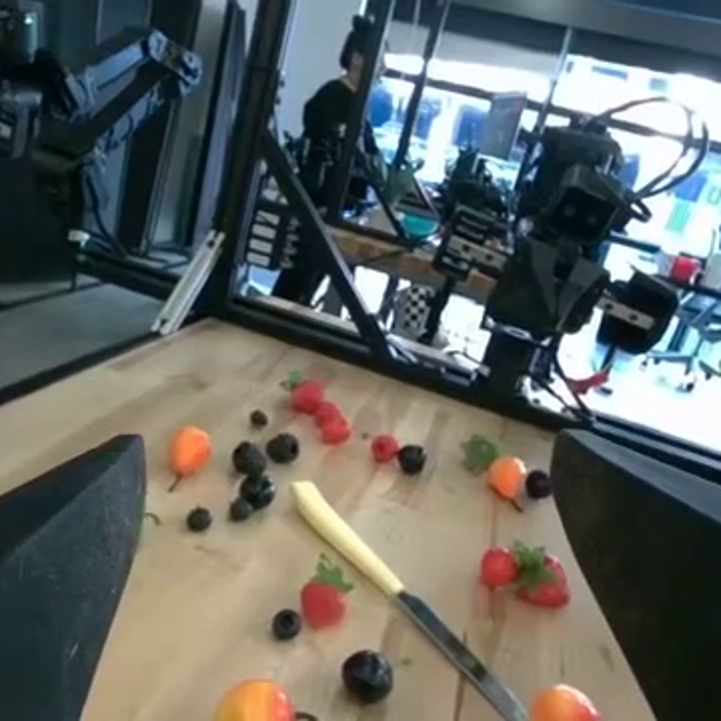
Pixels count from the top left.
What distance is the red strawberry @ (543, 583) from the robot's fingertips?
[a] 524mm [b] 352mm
b

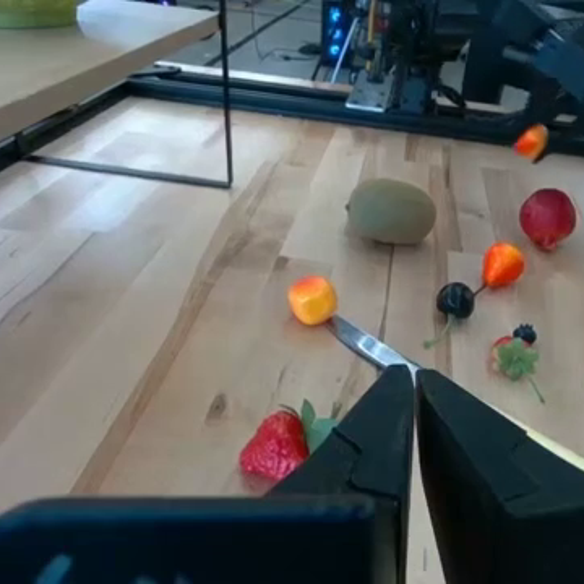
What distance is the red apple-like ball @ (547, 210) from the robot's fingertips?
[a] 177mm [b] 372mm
b

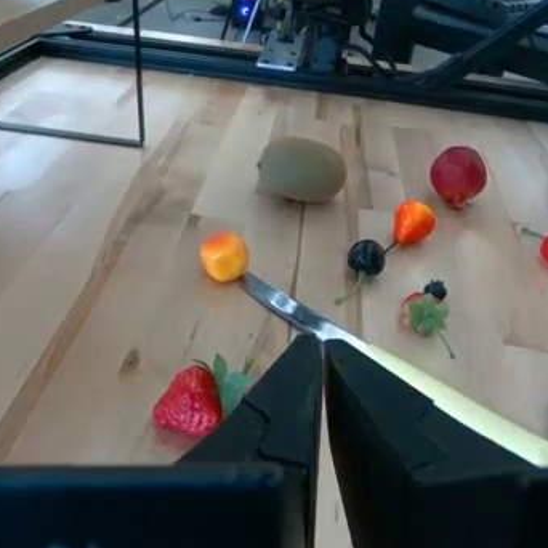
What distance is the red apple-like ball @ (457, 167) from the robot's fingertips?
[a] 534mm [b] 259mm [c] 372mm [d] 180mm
c

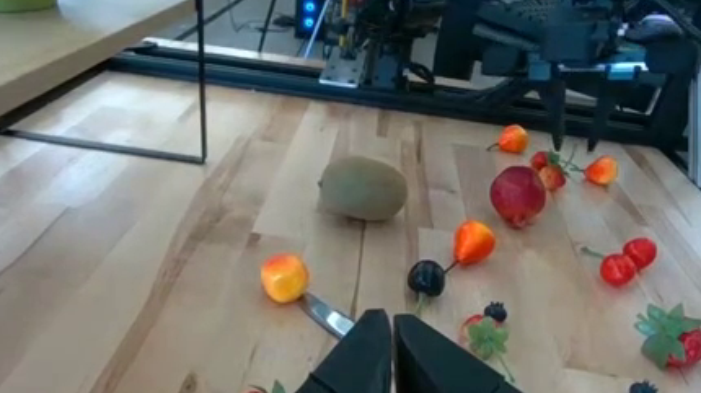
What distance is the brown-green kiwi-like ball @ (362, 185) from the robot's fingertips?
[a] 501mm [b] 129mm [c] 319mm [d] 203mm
c

